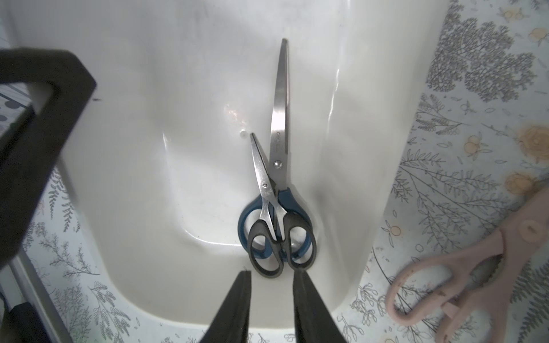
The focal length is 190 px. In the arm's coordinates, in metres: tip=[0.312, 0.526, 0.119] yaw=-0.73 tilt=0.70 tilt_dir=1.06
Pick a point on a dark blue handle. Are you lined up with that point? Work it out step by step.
Dark blue handle: at (262, 254)
Where the gripper would land if lowered straight down: (288, 253)
Error right in the picture ≈ -0.024 m
Error up in the picture ≈ -0.001 m
Picture right, in the arm's axes = (cos(yaw), sin(yaw)) = (cos(-0.73), sin(-0.73)) = (0.745, -0.667)
Picture up, in the arm's axes = (-sin(yaw), cos(yaw)) = (0.667, 0.745)
Move = error right × picture right + error up × picture up = -0.024 × (0.745, -0.667) + (-0.001) × (0.667, 0.745) = (-0.019, 0.015) m
Goal = tip + move = (0.312, 0.526) + (-0.019, 0.015) = (0.293, 0.541) m
Distance to move = √((-0.019)² + 0.015²) = 0.024 m
Lined up (within 0.02 m)? 0.024 ≥ 0.02, so no
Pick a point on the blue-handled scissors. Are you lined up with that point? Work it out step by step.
Blue-handled scissors: at (277, 168)
Where the gripper would land if lowered straight down: (288, 253)
Error right in the picture ≈ -0.005 m
Error up in the picture ≈ 0.064 m
Picture right, in the arm's axes = (cos(yaw), sin(yaw)) = (cos(-0.73), sin(-0.73)) = (0.745, -0.667)
Picture up, in the arm's axes = (-sin(yaw), cos(yaw)) = (0.667, 0.745)
Move = error right × picture right + error up × picture up = -0.005 × (0.745, -0.667) + 0.064 × (0.667, 0.745) = (0.039, 0.051) m
Goal = tip + move = (0.312, 0.526) + (0.039, 0.051) = (0.351, 0.577) m
Distance to move = √(0.039² + 0.051²) = 0.064 m
Lined up (within 0.02 m)? 0.064 ≥ 0.02, so no
